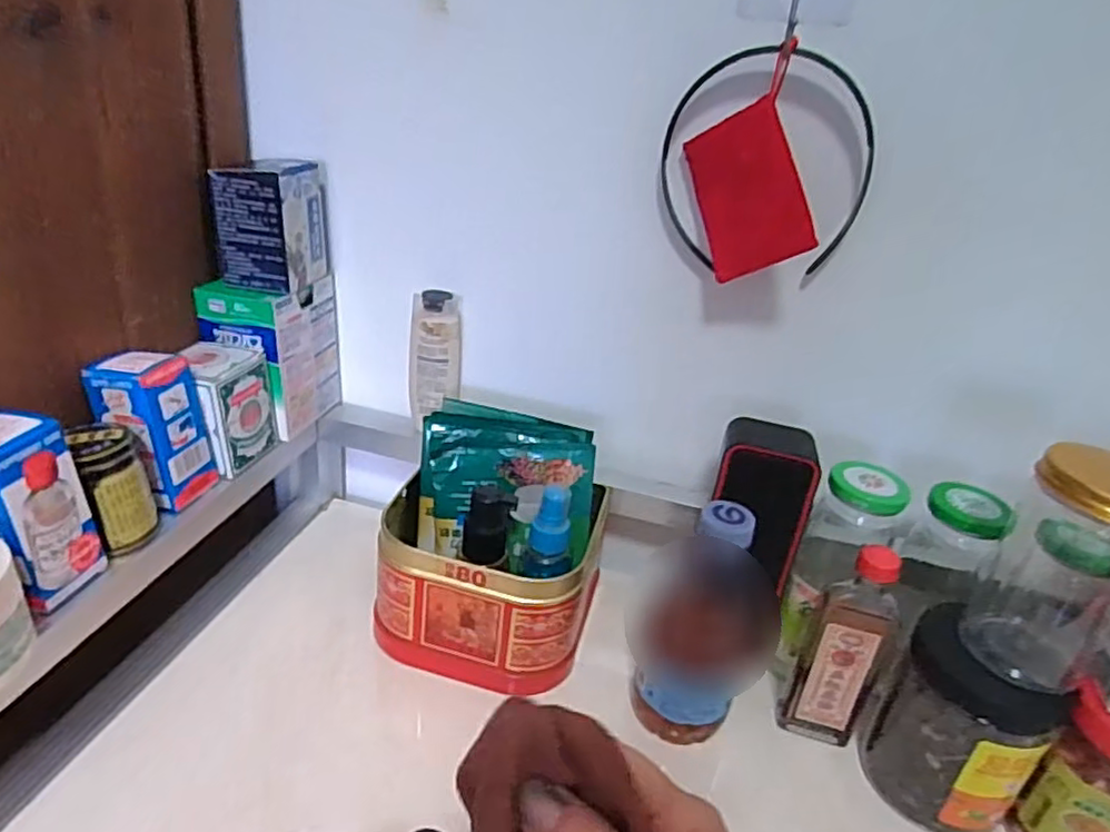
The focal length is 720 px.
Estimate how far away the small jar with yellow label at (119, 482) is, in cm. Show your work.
Edges: (94, 424), (140, 548)
Physical size: about 7.8 cm
Size in pixels = sqrt((140 - 94)^2 + (548 - 424)^2) = 132 px
Depth = focal length * physical size / size in pixels = 720 * 7.8 / 132 = 42.5 cm
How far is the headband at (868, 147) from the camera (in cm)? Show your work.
Edges: (805, 50), (805, 277)
Physical size: about 14.3 cm
Size in pixels = 277 - 50 = 227 px
Depth = focal length * physical size / size in pixels = 720 * 14.3 / 227 = 45.4 cm
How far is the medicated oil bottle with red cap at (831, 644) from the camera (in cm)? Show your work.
Edges: (891, 547), (804, 735)
Physical size: about 13.0 cm
Size in pixels = sqrt((891 - 804)^2 + (735 - 547)^2) = 207 px
Depth = focal length * physical size / size in pixels = 720 * 13.0 / 207 = 45.2 cm
